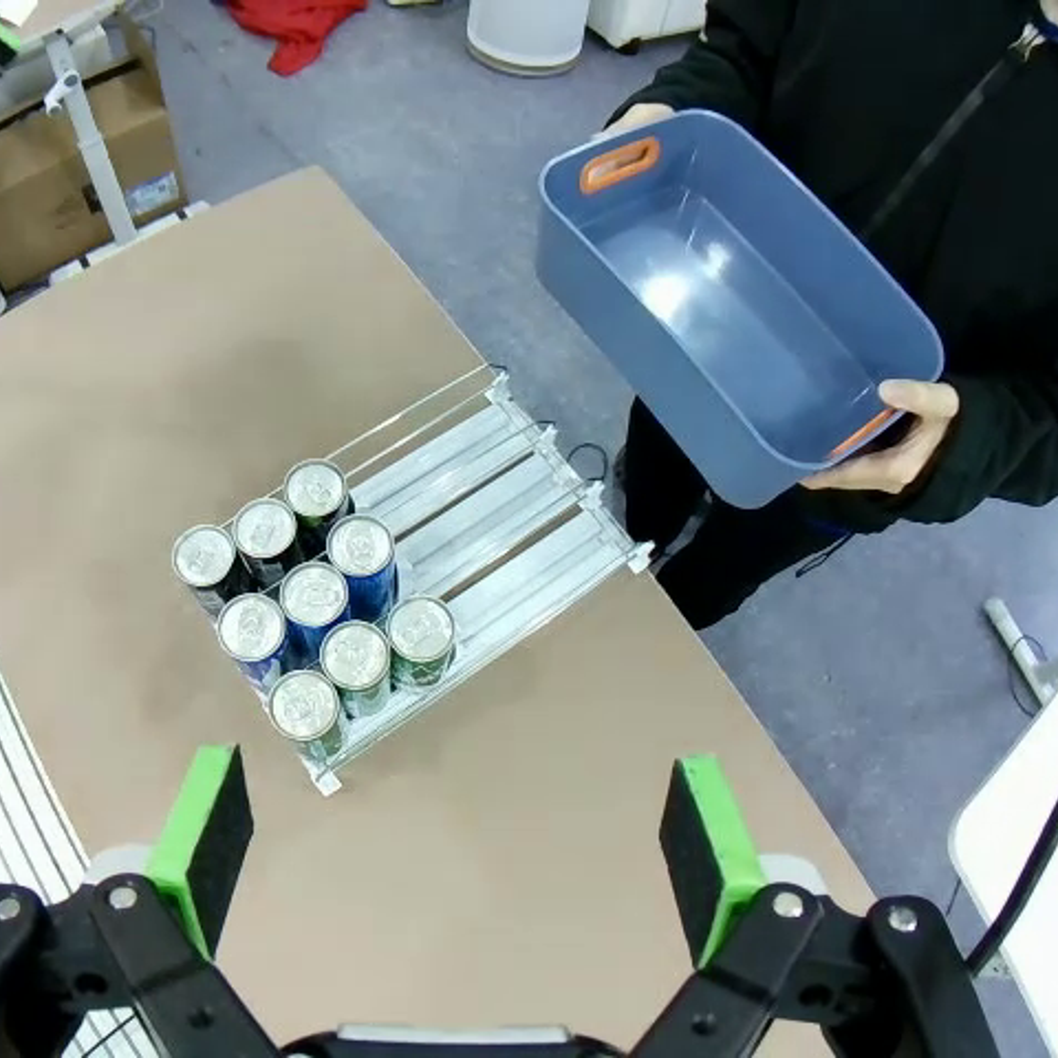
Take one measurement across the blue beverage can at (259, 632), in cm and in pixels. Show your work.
True size ≈ 4.9 cm
Edges: (235, 658), (281, 611)
Size in the image = √((281 − 235)² + (658 − 611)²) = 66 px
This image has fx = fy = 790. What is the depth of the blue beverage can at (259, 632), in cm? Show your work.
Depth = focal length × true size / size in the image = 790 × 4.9 / 66 = 58.7 cm
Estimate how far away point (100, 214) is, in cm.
184.8
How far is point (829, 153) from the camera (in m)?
0.542
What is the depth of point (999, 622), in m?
1.694
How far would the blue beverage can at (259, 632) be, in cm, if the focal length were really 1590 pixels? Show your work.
Depth = focal length × true size / size in the image = 1590 × 4.9 / 66 = 118.0 cm
